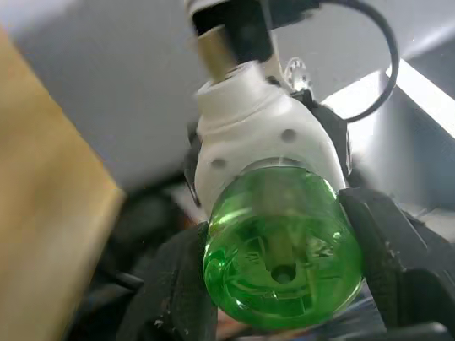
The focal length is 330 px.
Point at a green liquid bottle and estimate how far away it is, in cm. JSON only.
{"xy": [282, 265], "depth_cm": 8.3}
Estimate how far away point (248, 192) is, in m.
0.097
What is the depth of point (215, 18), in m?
0.171
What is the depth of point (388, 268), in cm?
6.8
